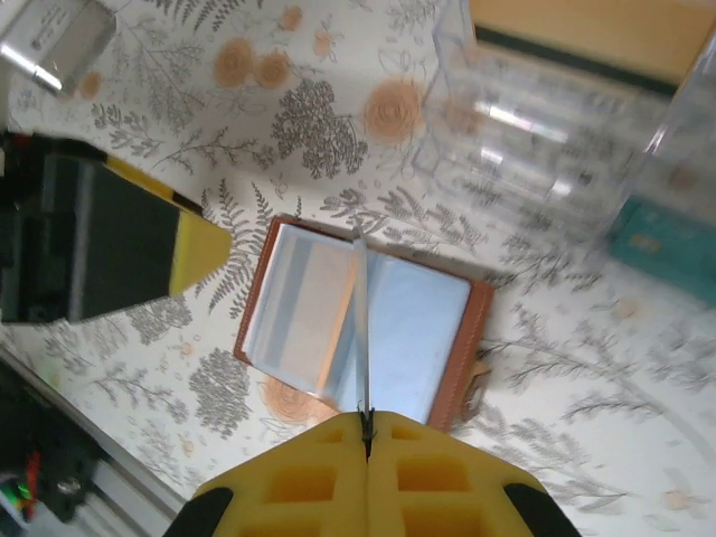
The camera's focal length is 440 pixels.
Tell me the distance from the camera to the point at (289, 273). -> Depth: 28.4 cm.
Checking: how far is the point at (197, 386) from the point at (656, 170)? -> They're about 32.1 cm apart.
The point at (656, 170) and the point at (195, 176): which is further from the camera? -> I think the point at (195, 176).
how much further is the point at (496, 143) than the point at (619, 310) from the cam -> 3.2 cm farther.
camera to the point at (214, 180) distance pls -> The point at (214, 180) sits about 33.5 cm away.
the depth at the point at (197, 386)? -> Somewhere near 32.5 cm.
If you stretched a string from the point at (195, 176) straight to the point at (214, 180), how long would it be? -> Roughly 2.1 cm in a straight line.
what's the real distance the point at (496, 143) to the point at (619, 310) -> About 11.0 cm, straight-line.
